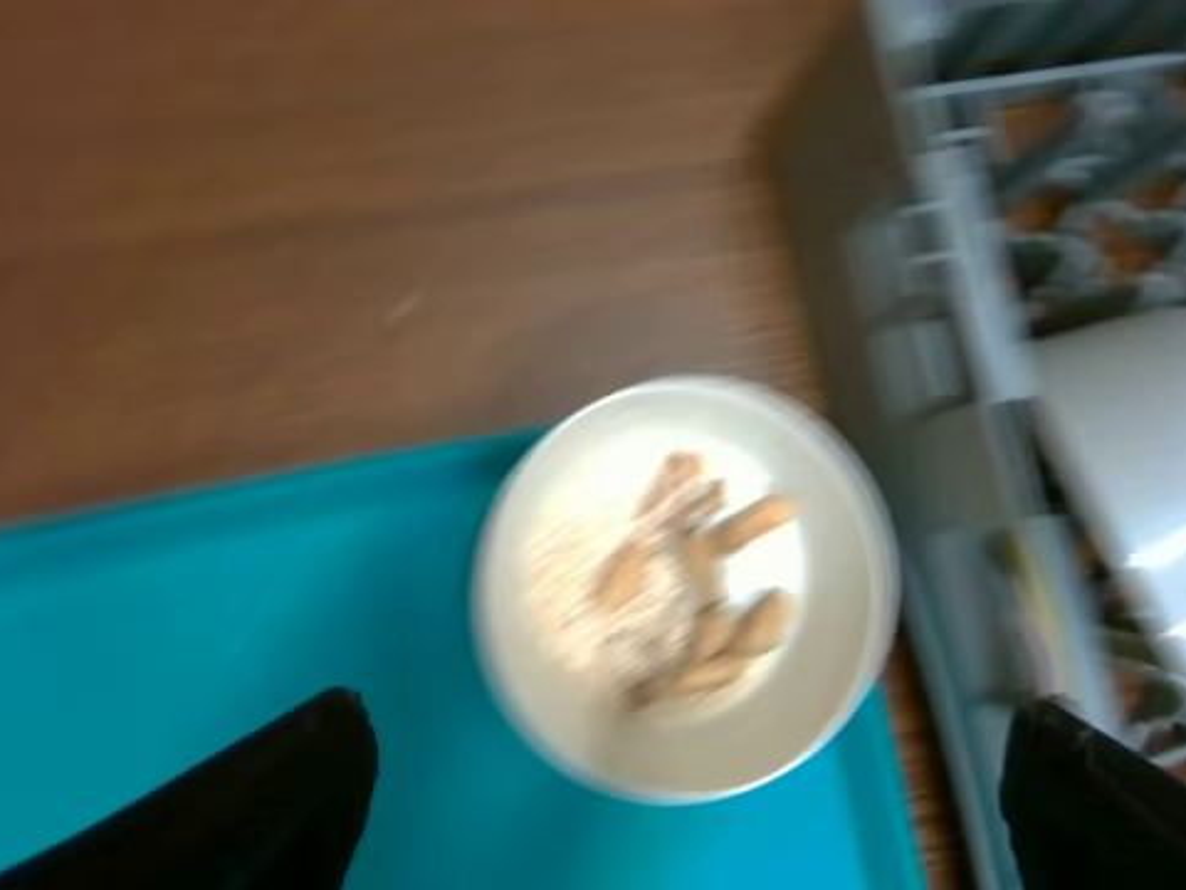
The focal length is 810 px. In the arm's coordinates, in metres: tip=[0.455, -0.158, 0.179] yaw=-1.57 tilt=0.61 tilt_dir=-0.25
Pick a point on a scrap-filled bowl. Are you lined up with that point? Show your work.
Scrap-filled bowl: pixel (685, 569)
Spot straight below the gripper: (598, 619)
Gap right in the picture: about 0.028 m
Gap up in the picture: about 0.016 m
Picture right, in the arm's axes = (cos(yaw), sin(yaw)) = (cos(-1.57), sin(-1.57)) = (0.001, -1.000)
Picture up, in the arm's axes = (-sin(yaw), cos(yaw)) = (1.000, 0.001)
Move = gap right * picture right + gap up * picture up = 0.028 * (0.001, -1.000) + 0.016 * (1.000, 0.001) = (0.016, -0.028) m
New position = tip + move = (0.455, -0.158) + (0.016, -0.028) = (0.471, -0.186) m
Length of the move = sqrt(0.016^2 + (-0.028)^2) = 0.032 m
Lined up (within 0.02 m)? 0.032 >= 0.02, so no
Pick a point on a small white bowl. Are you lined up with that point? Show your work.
Small white bowl: pixel (693, 755)
Spot straight below the gripper: (598, 619)
Gap right in the picture: about 0.028 m
Gap up in the picture: about -0.039 m
Picture right, in the arm's axes = (cos(yaw), sin(yaw)) = (cos(-1.57), sin(-1.57)) = (0.001, -1.000)
Picture up, in the arm's axes = (-sin(yaw), cos(yaw)) = (1.000, 0.001)
Move = gap right * picture right + gap up * picture up = 0.028 * (0.001, -1.000) + (-0.039) * (1.000, 0.001) = (-0.039, -0.028) m
New position = tip + move = (0.455, -0.158) + (-0.039, -0.028) = (0.416, -0.186) m
Length of the move = sqrt((-0.039)^2 + (-0.028)^2) = 0.048 m
Lined up (within 0.02 m)? 0.048 >= 0.02, so no
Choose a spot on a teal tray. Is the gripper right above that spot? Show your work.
Teal tray: pixel (127, 629)
Spot straight below the gripper: (598, 619)
Gap right in the picture: about -0.146 m
Gap up in the picture: about -0.003 m
Picture right, in the arm's axes = (cos(yaw), sin(yaw)) = (cos(-1.57), sin(-1.57)) = (0.001, -1.000)
Picture up, in the arm's axes = (-sin(yaw), cos(yaw)) = (1.000, 0.001)
Move = gap right * picture right + gap up * picture up = -0.146 * (0.001, -1.000) + (-0.003) * (1.000, 0.001) = (-0.003, 0.146) m
New position = tip + move = (0.455, -0.158) + (-0.003, 0.146) = (0.452, -0.012) m
Length of the move = sqrt((-0.003)^2 + 0.146^2) = 0.146 m
Lined up (within 0.02 m)? 0.146 >= 0.02, so no
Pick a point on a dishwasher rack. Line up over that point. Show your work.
Dishwasher rack: pixel (1066, 164)
Spot straight below the gripper: (598, 619)
Gap right in the picture: about 0.166 m
Gap up in the picture: about 0.164 m
Picture right, in the arm's axes = (cos(yaw), sin(yaw)) = (cos(-1.57), sin(-1.57)) = (0.001, -1.000)
Picture up, in the arm's axes = (-sin(yaw), cos(yaw)) = (1.000, 0.001)
Move = gap right * picture right + gap up * picture up = 0.166 * (0.001, -1.000) + 0.164 * (1.000, 0.001) = (0.164, -0.166) m
New position = tip + move = (0.455, -0.158) + (0.164, -0.166) = (0.619, -0.324) m
Length of the move = sqrt(0.164^2 + (-0.166)^2) = 0.233 m
Lined up already (within 0.02 m)? 0.233 >= 0.02, so no
